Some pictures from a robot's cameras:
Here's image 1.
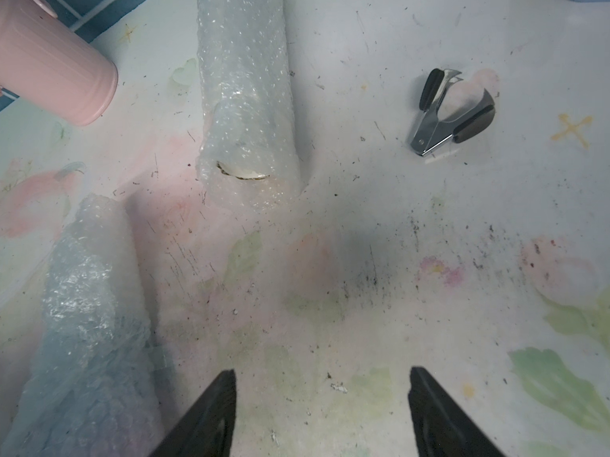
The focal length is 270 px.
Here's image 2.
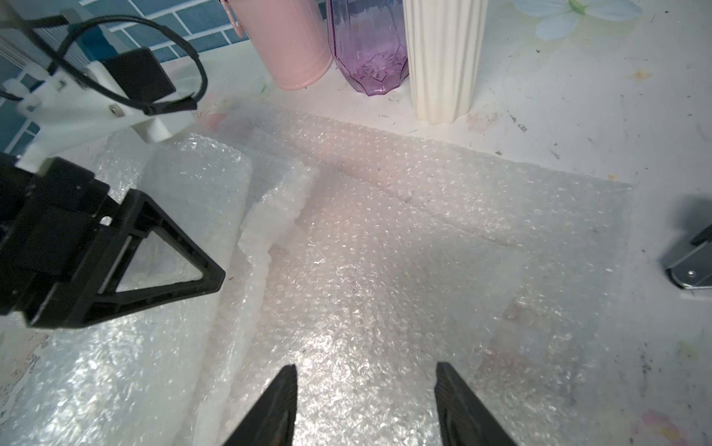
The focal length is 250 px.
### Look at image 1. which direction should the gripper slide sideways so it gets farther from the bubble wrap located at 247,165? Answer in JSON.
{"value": "right"}

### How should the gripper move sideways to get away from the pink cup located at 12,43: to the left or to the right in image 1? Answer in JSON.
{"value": "right"}

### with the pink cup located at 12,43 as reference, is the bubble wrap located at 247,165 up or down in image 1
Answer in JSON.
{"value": "down"}

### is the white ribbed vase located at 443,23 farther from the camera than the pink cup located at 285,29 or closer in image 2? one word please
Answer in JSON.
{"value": "closer"}

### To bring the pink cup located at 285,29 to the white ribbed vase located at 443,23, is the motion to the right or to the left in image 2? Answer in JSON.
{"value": "right"}

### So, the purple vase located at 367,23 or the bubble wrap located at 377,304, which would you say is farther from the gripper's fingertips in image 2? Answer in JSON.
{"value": "purple vase"}

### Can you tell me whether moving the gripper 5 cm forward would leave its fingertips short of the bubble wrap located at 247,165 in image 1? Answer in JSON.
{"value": true}

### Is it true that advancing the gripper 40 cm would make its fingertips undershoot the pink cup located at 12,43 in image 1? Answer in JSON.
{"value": false}

